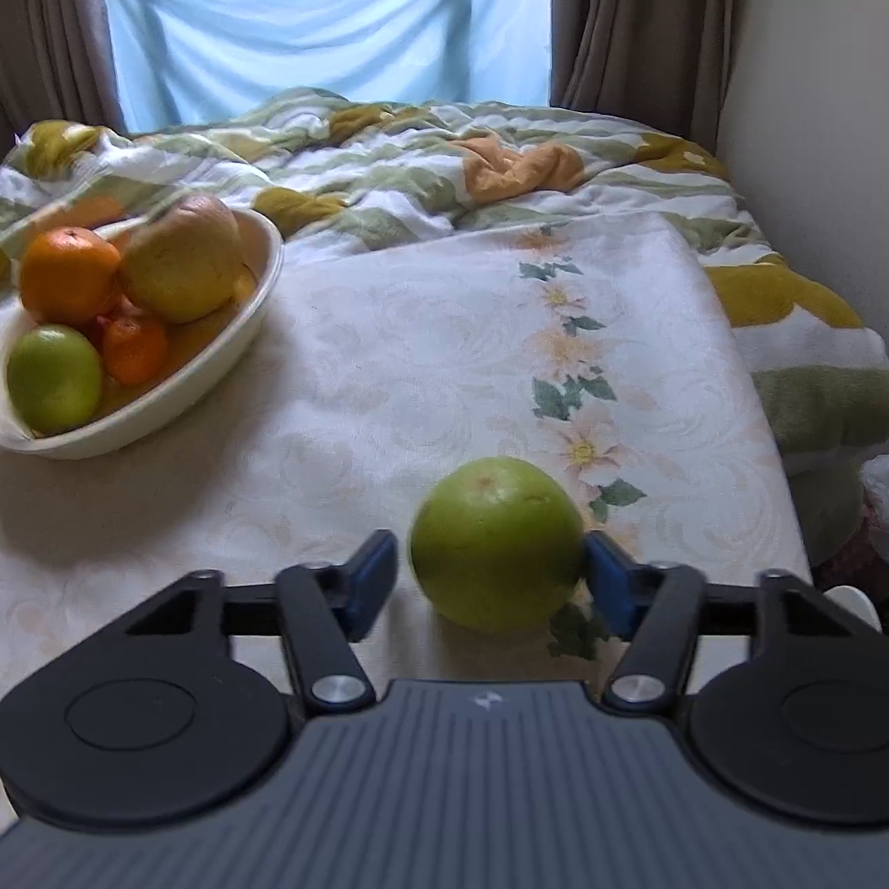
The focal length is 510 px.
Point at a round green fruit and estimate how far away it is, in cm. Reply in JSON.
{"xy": [496, 535], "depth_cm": 11.6}
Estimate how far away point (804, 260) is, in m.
0.77
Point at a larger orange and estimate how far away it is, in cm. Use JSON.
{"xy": [67, 269], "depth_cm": 17.0}
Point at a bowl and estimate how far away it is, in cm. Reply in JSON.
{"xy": [158, 405], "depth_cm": 17.3}
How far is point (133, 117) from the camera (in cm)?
107.3
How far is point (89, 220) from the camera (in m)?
0.65
